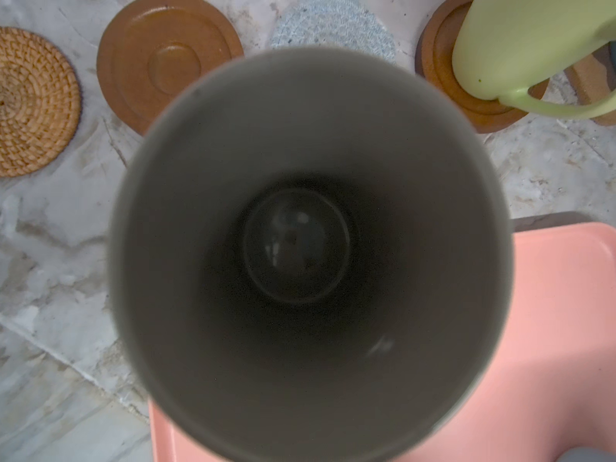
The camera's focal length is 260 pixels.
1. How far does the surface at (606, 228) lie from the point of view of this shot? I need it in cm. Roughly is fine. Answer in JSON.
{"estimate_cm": 21}
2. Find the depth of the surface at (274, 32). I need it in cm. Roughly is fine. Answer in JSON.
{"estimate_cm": 22}
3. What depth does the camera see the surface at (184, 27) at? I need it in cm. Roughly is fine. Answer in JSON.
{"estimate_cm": 21}
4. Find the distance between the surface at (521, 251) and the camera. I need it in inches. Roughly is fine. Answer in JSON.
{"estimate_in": 8}
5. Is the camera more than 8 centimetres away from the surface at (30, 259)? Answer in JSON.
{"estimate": true}
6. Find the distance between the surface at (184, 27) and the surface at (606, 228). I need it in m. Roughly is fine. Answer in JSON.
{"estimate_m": 0.36}
